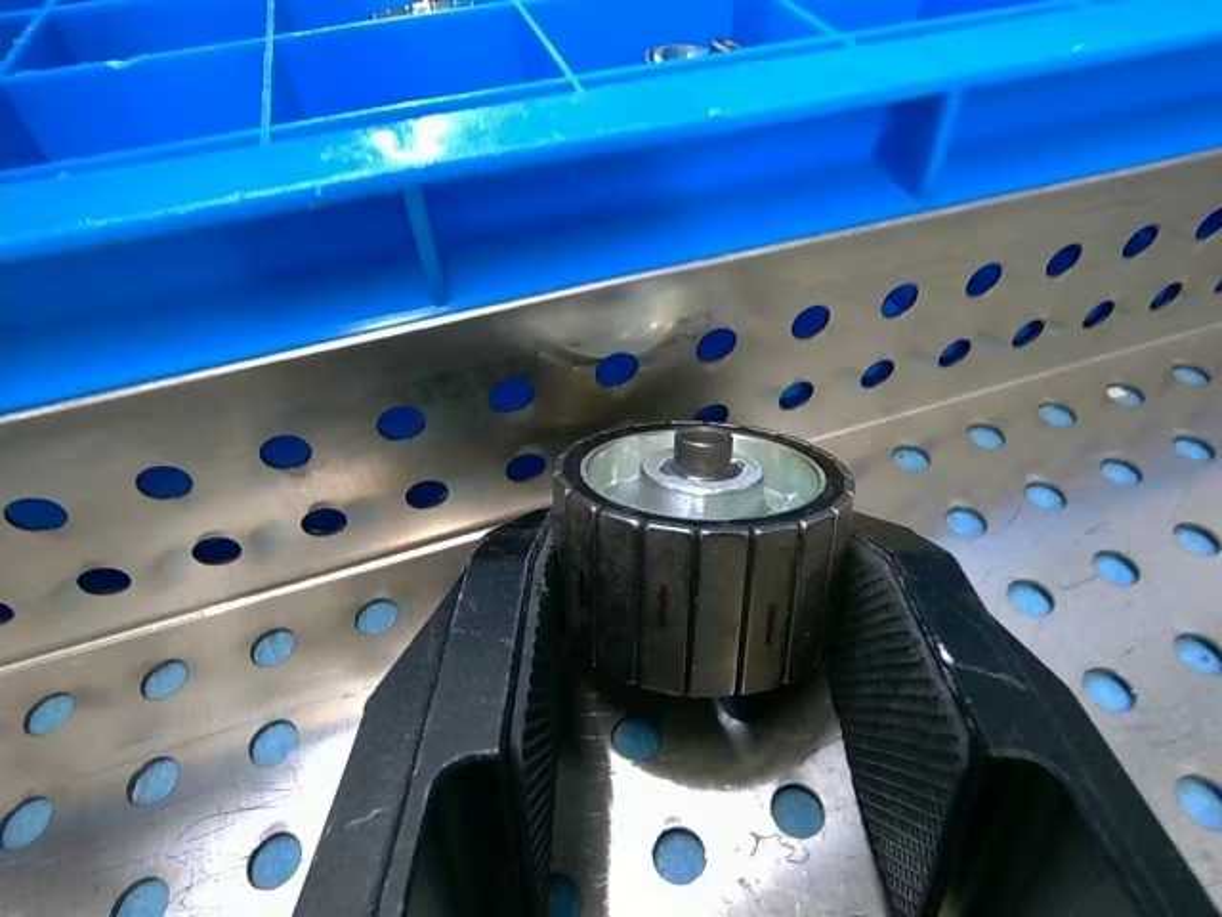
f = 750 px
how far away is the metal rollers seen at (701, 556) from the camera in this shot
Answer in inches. The distance from the camera to the metal rollers seen at (701, 556) is 3.0 in.
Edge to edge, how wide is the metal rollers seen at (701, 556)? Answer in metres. The width across the metal rollers seen at (701, 556) works out to 0.030 m.
